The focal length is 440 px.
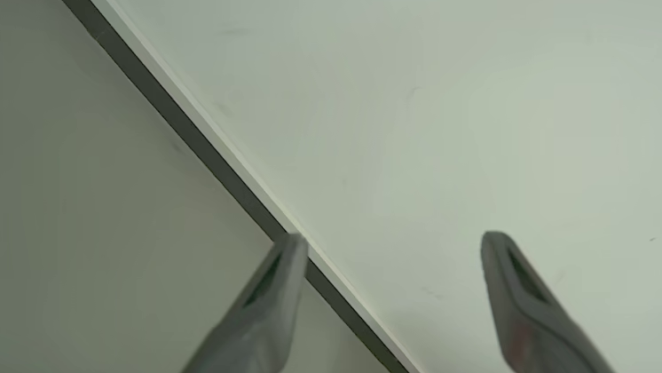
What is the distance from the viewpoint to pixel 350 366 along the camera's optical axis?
0.871 m

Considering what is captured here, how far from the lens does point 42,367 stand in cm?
46.7

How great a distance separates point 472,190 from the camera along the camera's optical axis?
688 millimetres

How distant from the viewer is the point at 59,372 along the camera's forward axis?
47.8 cm

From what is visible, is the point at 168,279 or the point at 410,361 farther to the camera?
the point at 410,361

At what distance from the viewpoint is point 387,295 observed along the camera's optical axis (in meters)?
0.855

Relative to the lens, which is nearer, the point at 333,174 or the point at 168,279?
the point at 168,279

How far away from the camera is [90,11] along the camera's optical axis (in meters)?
0.680

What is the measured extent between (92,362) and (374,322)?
0.532 m

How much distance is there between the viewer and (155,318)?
59.1 cm

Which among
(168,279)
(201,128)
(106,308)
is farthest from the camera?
(201,128)

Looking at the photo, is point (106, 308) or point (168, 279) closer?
point (106, 308)

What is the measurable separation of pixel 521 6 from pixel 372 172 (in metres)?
0.324

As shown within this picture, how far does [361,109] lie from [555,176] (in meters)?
0.319

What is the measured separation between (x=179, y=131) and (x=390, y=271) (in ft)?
1.464

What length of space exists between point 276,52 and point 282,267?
1.965 ft

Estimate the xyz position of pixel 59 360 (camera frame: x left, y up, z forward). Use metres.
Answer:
(0.289, -0.186, 0.483)

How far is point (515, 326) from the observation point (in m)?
0.078

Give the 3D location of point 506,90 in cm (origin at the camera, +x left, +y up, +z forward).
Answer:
(-24.8, 13.7, 59.6)

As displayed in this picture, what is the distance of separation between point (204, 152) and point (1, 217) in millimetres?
315

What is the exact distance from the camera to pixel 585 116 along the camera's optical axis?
0.585 metres

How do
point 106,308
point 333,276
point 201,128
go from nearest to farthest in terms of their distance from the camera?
point 106,308, point 201,128, point 333,276

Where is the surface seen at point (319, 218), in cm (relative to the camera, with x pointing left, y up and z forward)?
(1.9, -5.9, 79.3)
